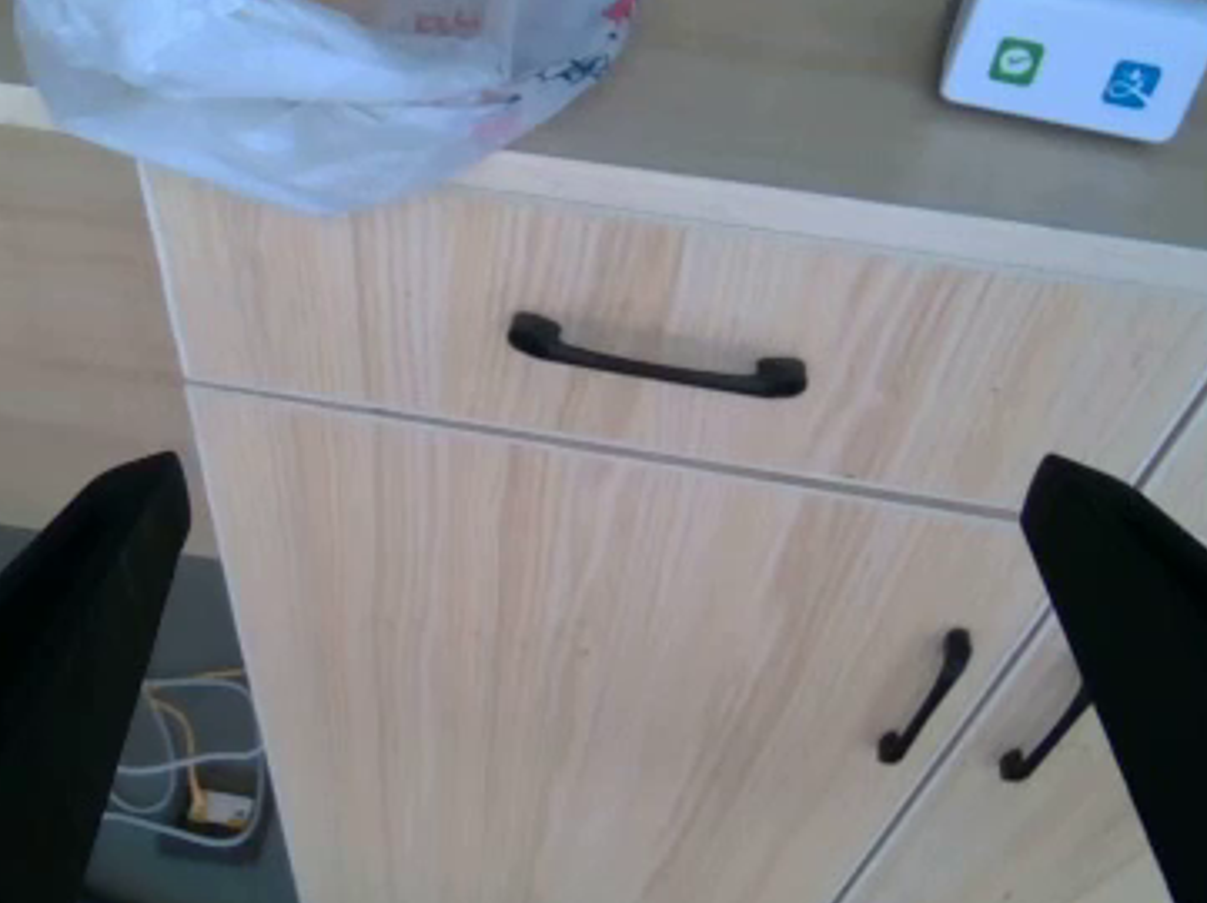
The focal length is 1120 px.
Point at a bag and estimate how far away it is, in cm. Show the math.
Position in the image: (322, 105)
Endpoints: (28, 61), (613, 61)
Size in the image = 613 - 28 = 585 px
Real size ≈ 20.5 cm
Distance from the camera = focal length * real size / size in the image = 1120 * 20.5 / 585 = 39.2 cm
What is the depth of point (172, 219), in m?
0.461
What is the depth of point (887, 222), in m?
0.407
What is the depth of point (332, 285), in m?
0.471
